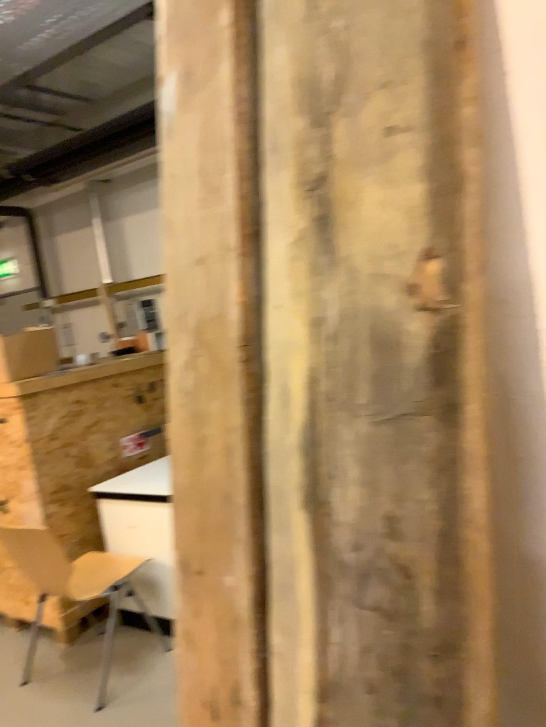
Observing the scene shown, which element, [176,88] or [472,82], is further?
[176,88]

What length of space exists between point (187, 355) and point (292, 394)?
0.78ft

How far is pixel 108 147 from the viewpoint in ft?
13.2

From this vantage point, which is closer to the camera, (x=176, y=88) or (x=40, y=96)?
(x=176, y=88)

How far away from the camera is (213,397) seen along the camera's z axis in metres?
0.87

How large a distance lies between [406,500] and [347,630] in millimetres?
161

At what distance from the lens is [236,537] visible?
831 mm

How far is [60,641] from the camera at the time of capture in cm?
304

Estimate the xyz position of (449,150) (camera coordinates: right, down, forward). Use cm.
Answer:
(19, -22, 65)

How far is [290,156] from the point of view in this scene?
0.71 m

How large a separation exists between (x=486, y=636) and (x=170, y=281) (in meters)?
0.64

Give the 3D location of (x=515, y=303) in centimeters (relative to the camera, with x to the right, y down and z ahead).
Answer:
(24, -5, 61)

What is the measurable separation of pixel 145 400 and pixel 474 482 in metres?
3.42

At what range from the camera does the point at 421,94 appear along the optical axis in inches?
24.6

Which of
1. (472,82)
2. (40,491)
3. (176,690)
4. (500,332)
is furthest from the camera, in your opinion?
(40,491)

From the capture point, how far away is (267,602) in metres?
0.76

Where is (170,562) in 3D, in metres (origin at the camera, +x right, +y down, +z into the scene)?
(-0.16, 0.34, 0.99)

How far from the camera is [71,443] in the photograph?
10.9 feet

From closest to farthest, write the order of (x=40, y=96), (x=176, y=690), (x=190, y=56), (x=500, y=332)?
(x=500, y=332) < (x=190, y=56) < (x=176, y=690) < (x=40, y=96)

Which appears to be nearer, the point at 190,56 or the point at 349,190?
the point at 349,190

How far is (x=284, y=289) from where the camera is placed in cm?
72

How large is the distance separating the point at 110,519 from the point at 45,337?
1063mm

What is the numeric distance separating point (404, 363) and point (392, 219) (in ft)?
0.49
